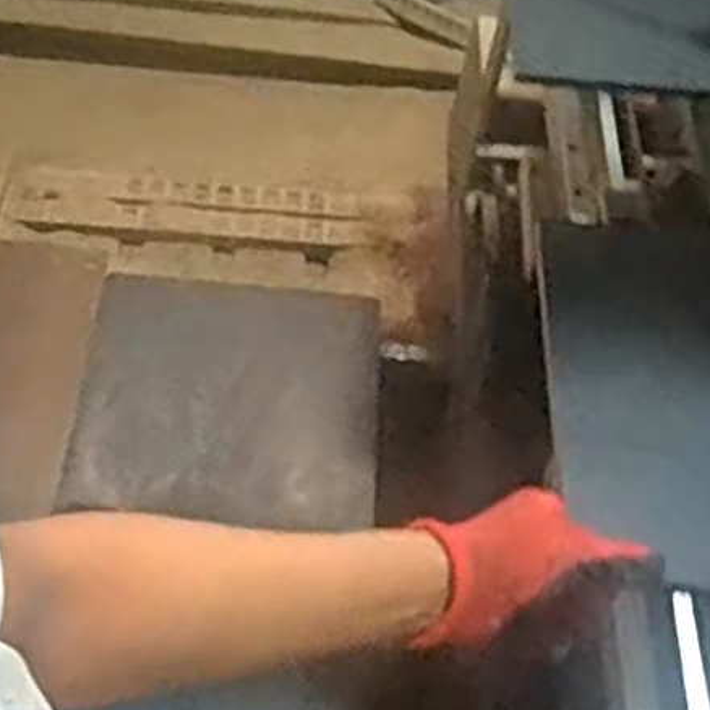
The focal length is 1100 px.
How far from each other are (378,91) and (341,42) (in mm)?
130

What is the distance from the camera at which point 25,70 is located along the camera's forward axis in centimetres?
206.9

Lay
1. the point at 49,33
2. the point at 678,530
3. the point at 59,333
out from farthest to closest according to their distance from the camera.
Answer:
1. the point at 49,33
2. the point at 59,333
3. the point at 678,530

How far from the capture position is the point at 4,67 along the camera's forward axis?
204.7 centimetres

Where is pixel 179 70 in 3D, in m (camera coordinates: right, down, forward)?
(-0.345, -0.560, 2.105)

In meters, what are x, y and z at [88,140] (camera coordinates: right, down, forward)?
(-0.527, -0.424, 2.107)

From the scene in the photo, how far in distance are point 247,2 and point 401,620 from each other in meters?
1.76

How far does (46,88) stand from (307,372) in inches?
39.61

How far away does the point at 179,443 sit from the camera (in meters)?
1.36

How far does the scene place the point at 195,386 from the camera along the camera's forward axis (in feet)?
4.62

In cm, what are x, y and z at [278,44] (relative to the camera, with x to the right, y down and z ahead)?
(-15.1, -60.9, 211.4)

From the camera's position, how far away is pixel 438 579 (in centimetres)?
57.7

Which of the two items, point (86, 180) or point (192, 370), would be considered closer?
point (192, 370)

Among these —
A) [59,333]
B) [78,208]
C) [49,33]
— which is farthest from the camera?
[49,33]

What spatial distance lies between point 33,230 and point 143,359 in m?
0.43

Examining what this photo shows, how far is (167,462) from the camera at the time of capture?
4.433 feet

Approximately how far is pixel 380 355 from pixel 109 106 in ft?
3.12

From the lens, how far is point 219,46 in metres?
2.11

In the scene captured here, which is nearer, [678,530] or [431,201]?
[678,530]

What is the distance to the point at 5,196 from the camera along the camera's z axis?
172.9 centimetres

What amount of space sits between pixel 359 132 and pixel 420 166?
134 mm

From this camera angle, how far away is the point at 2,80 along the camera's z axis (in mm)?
2054

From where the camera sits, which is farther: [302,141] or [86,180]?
[302,141]
